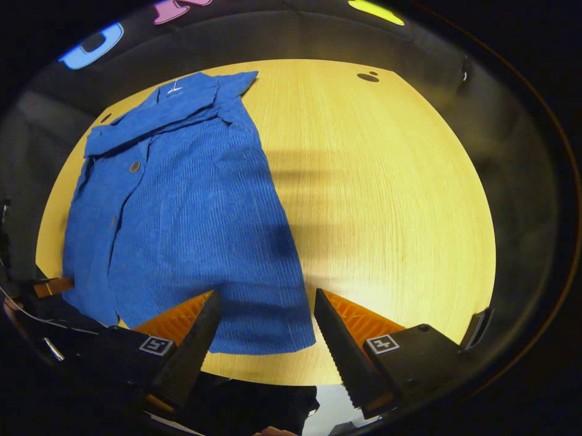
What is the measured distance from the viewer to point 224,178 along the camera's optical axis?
7.93 inches

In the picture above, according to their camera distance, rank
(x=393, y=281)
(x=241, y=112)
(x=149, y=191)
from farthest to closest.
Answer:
(x=241, y=112) → (x=149, y=191) → (x=393, y=281)

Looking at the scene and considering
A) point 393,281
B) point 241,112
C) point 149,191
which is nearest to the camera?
point 393,281

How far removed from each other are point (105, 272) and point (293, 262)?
0.771ft

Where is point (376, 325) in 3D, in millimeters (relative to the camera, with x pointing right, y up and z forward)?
(54, -71, 91)

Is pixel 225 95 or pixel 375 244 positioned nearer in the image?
pixel 375 244

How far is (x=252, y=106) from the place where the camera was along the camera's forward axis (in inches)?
10.84

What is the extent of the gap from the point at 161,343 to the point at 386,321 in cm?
12.5

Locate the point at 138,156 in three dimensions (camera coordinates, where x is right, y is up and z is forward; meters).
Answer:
(-0.239, 0.117, 0.225)

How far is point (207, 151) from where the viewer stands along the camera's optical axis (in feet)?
0.718

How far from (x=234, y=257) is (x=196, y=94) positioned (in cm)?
39.0

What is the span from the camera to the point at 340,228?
0.616 feet

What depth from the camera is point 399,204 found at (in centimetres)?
19.5

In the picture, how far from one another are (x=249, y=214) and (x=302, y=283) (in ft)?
0.296

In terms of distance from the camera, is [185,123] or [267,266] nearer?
[267,266]

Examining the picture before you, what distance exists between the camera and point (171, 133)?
246mm

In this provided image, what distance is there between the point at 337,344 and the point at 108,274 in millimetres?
261

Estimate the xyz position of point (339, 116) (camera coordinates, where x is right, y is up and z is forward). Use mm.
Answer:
(80, 175, 254)

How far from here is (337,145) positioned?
228mm

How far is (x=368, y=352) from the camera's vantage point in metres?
0.065

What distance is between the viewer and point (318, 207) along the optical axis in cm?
19.7

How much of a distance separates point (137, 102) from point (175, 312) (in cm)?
72.8

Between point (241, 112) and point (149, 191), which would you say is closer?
point (149, 191)
